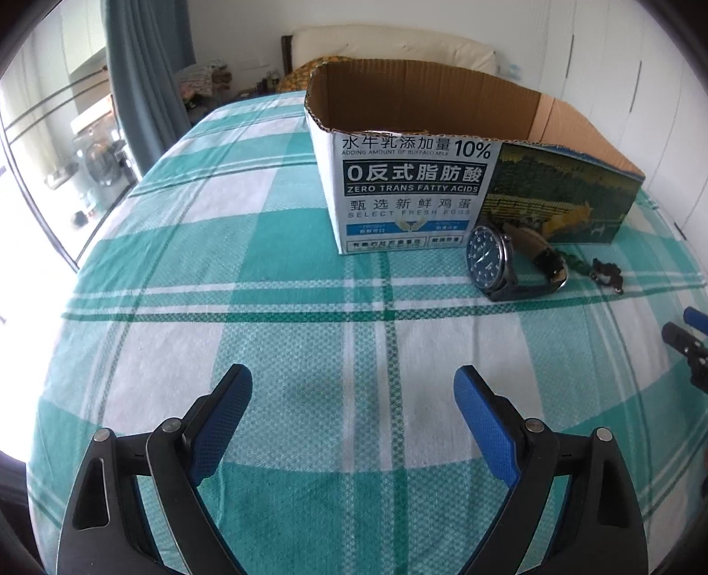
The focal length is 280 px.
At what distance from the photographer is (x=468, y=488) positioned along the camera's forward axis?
88 mm

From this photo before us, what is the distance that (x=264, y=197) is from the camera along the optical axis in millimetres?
216

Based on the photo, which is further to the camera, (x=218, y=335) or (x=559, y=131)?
(x=559, y=131)

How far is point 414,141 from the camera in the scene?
11.4 centimetres

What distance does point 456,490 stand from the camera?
0.09 m

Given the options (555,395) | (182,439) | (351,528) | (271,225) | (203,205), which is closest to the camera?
(182,439)

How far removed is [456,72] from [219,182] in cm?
28.5

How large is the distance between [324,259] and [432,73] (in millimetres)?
250

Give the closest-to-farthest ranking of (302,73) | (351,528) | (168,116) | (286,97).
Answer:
(351,528), (286,97), (168,116), (302,73)

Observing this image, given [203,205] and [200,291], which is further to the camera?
[203,205]

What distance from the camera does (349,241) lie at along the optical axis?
6.45 inches

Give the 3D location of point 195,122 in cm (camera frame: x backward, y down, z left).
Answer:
(-142.5, -115.5, 109.2)

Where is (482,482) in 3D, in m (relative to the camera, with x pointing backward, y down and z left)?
(-0.089, 0.085, -0.057)

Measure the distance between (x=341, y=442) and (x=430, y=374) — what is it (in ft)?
0.17

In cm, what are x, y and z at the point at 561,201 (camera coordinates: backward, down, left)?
(-14.4, -6.0, -14.2)

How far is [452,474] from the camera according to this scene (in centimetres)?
9.3

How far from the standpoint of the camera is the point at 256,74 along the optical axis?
5.541 feet

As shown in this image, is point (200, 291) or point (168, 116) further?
point (168, 116)

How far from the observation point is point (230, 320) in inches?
5.66

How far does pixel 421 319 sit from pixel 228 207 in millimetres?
178

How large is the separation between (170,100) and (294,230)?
1.73 m

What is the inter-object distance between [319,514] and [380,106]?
1.134ft

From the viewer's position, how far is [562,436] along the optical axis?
61 mm
